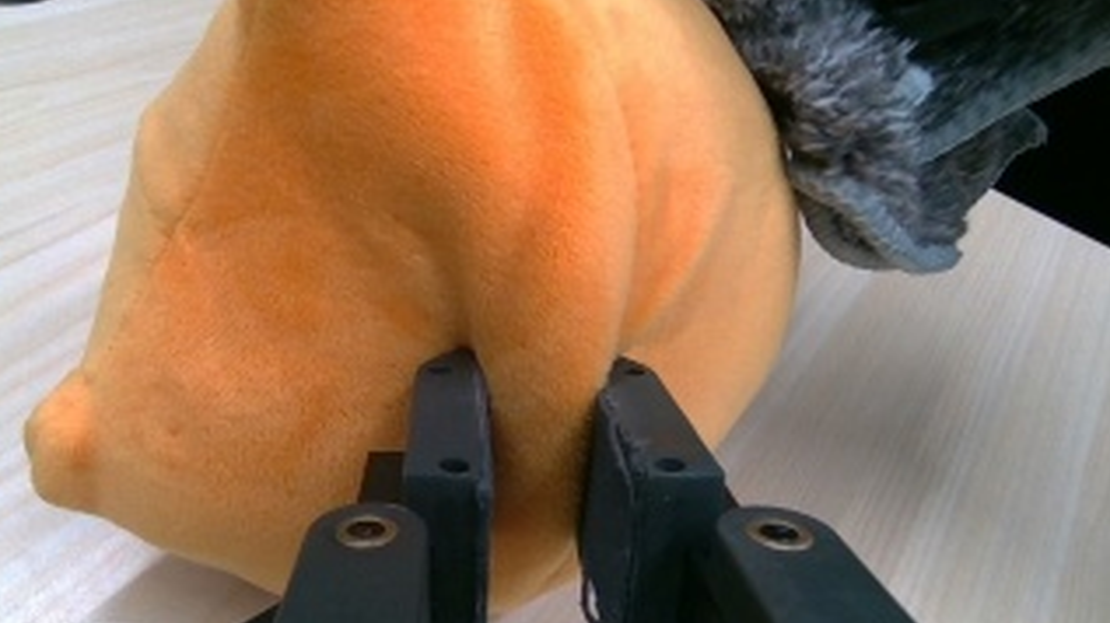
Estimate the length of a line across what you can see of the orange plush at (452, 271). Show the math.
True span ~ 11.3 cm
Edge pixels: (134, 152), (757, 385)
Span in pixels = sqrt((757 - 134)**2 + (385 - 152)**2) = 665 px
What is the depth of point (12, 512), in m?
0.156
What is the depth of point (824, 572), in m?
0.065
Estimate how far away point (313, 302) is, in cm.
10.0
